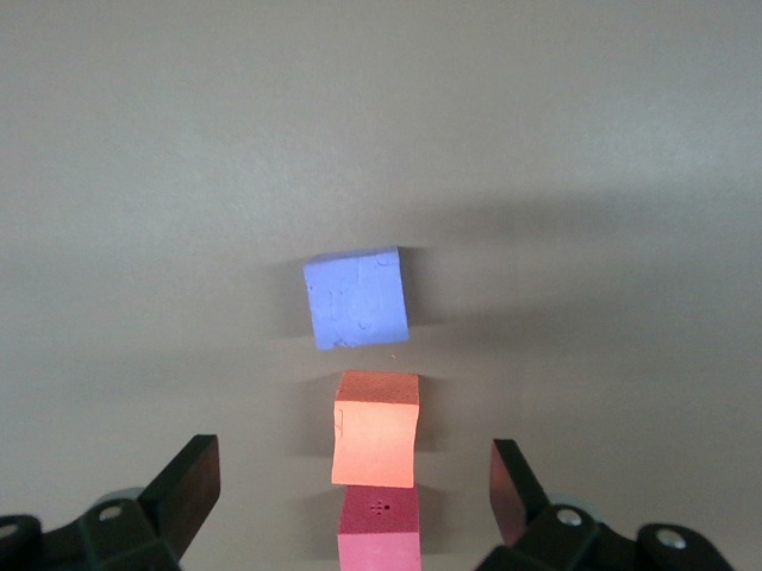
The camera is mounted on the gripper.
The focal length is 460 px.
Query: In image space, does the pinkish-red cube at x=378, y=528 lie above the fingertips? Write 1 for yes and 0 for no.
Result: 0.
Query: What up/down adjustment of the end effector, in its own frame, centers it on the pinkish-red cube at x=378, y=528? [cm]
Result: Shift 12.8cm down.
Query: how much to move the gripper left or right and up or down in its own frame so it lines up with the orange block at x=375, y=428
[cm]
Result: It's 0.4cm right and 4.6cm down in the gripper's frame.
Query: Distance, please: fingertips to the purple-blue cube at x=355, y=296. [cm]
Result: That's about 14.8cm.
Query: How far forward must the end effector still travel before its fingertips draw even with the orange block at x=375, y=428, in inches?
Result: Roughly 5.9in ahead of the tips.
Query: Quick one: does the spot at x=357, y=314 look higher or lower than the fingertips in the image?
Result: The spot at x=357, y=314 is higher in the image.
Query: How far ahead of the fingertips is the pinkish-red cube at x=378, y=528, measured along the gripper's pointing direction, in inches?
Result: That'd be 6.4in.
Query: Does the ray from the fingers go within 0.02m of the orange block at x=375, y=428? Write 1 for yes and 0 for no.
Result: 0
